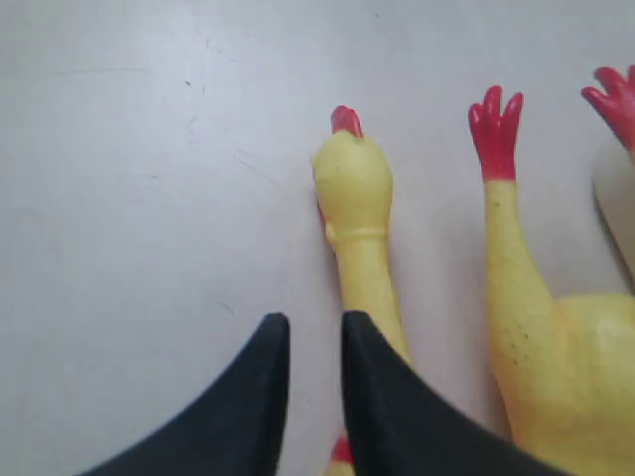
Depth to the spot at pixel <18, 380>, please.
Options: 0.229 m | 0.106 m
0.229 m
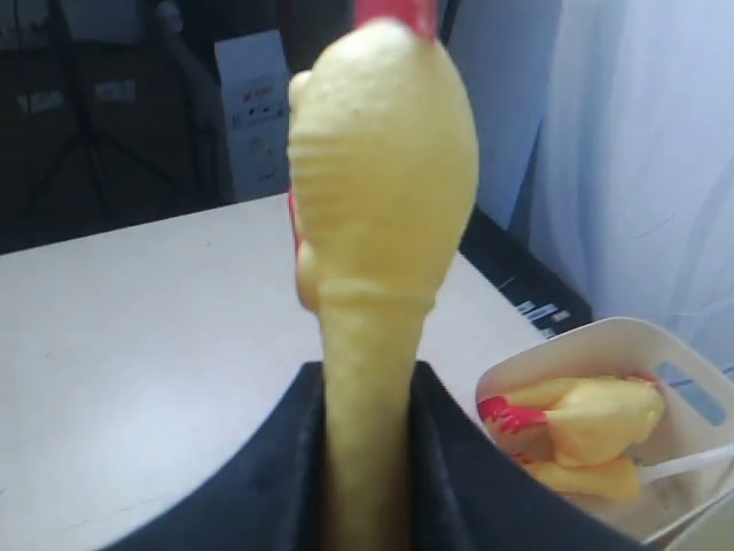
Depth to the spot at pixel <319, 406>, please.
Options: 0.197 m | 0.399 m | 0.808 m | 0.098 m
0.098 m
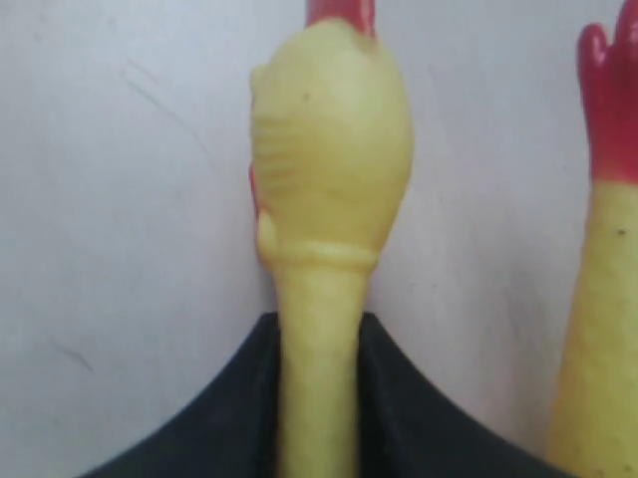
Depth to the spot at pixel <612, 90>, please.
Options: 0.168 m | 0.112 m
0.112 m
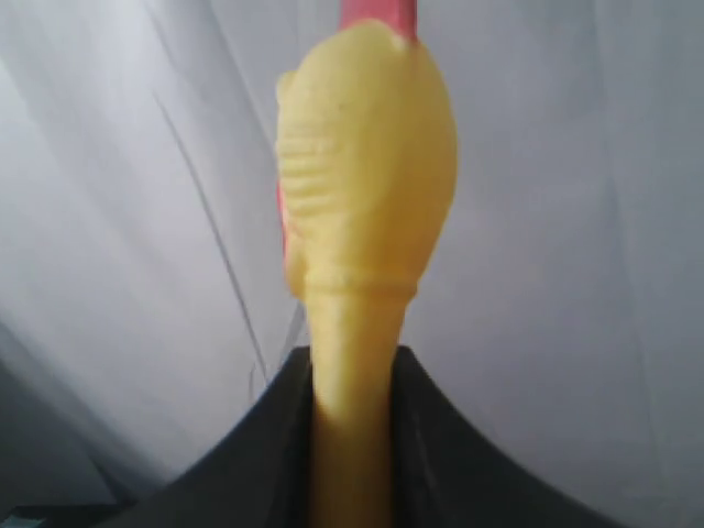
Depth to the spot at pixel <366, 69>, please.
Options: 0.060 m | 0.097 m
0.097 m
